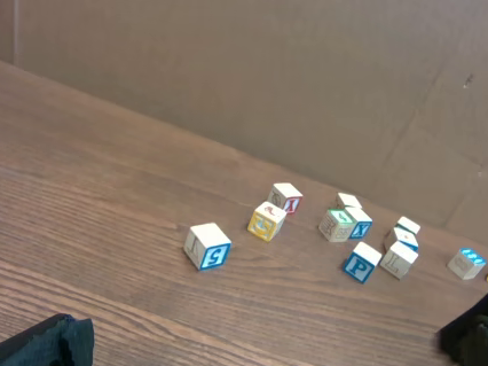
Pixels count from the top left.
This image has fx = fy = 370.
To put the pale wooden cube at (207, 246) on the opposite side of the whitish cube at (360, 265) in the camera's view, should it be moved right or left? -> right
If the arm jogs its gripper a bit to the left in the camera image, does that move it away from or toward the pale wooden cube at (207, 246)? -> toward
If a rail moved the gripper sideways until it reached the whitish cube at (360, 265), would it carry the gripper left or right in the camera image? -> right
